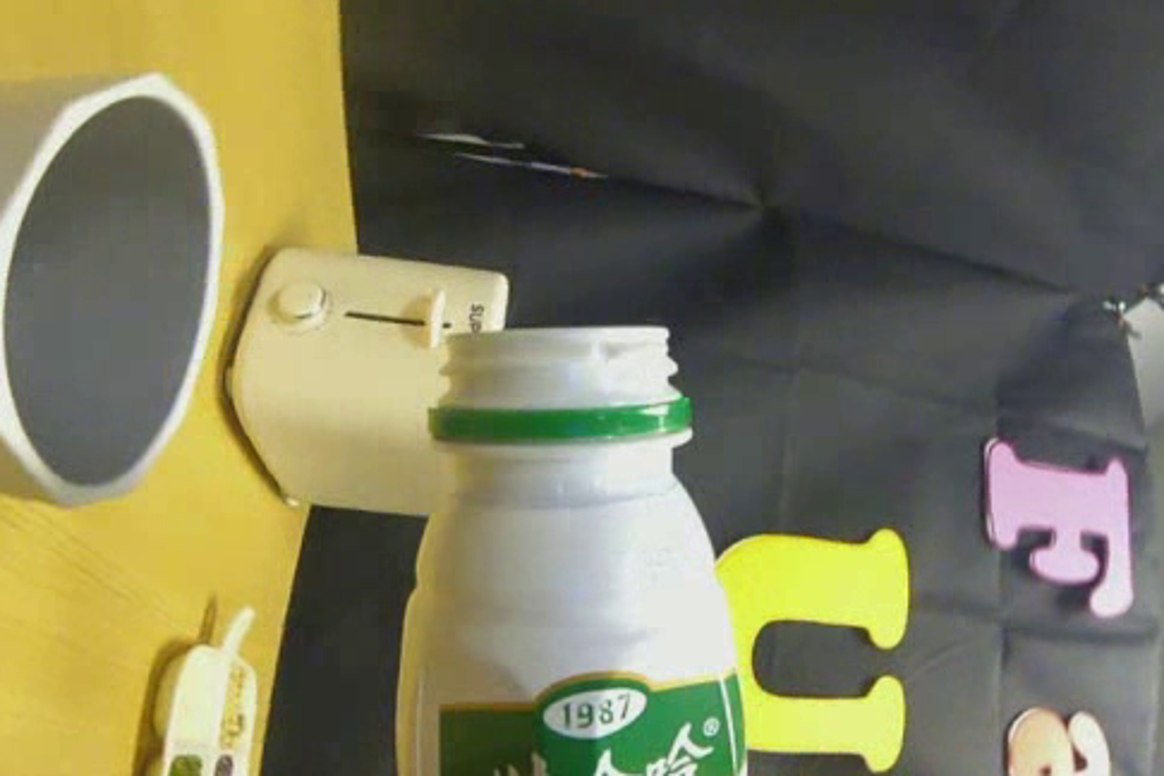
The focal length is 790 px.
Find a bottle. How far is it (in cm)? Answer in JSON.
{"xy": [564, 638], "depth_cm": 10.1}
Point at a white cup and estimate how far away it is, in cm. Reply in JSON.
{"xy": [1, 374], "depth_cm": 10.8}
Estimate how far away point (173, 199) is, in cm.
18.6
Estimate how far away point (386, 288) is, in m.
0.57
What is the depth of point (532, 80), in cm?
96.9
